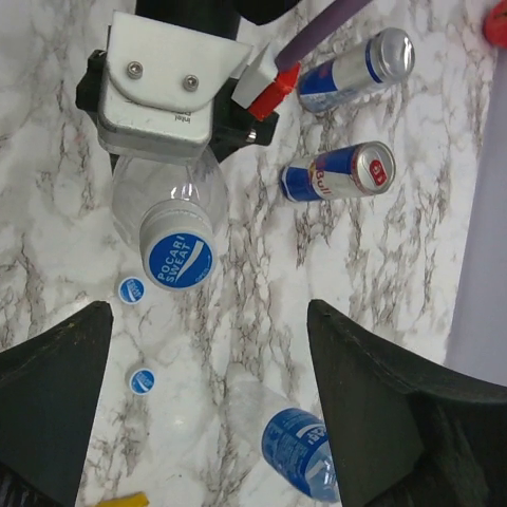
[request] Of the blue cap seen at x=180, y=257 and the blue-labelled bottle seen at x=294, y=444, is the blue-labelled bottle seen at x=294, y=444 the one that isn't nearer the camera?
[reply] yes
[request] To stack the blue-labelled bottle seen at x=294, y=444 on top of the blue cap seen at x=180, y=257, which way across the picture must the blue-labelled bottle seen at x=294, y=444 be moved, left or right?
[reply] left
[request] A robot reported the blue-labelled bottle seen at x=294, y=444 as the less distant object compared with the blue cap seen at x=180, y=257. Was that report accurate?
[reply] no
[request] If you average the pixel positions of the blue-labelled bottle seen at x=294, y=444 and the blue cap seen at x=180, y=257, is the result to the right or left of the blue-labelled bottle seen at x=294, y=444?
[reply] left
